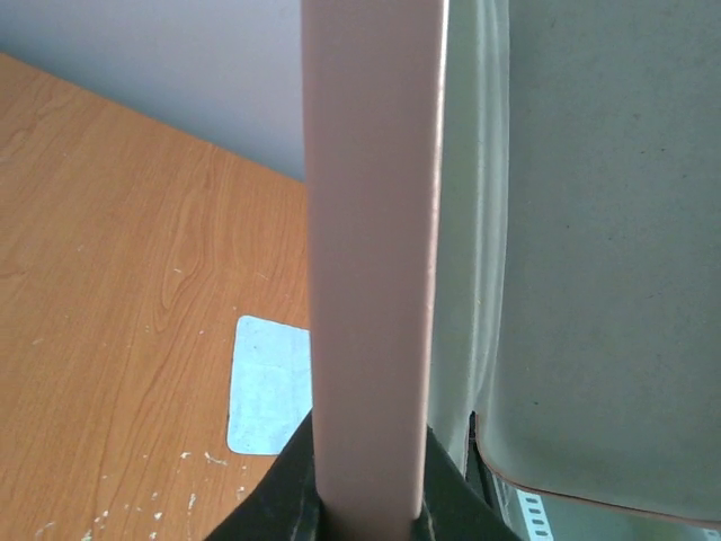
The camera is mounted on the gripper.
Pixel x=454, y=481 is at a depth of 6 cm.
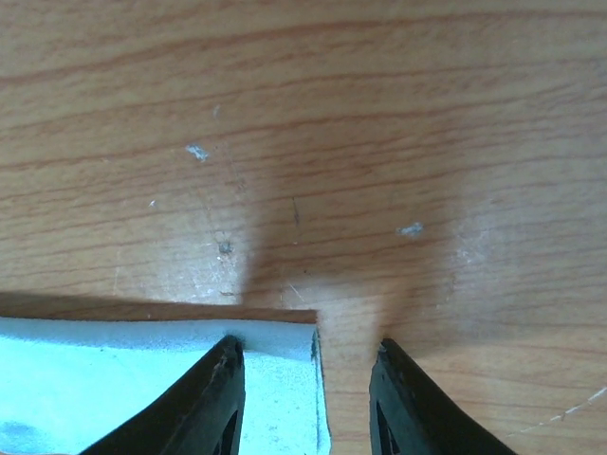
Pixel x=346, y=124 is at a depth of 7 cm.
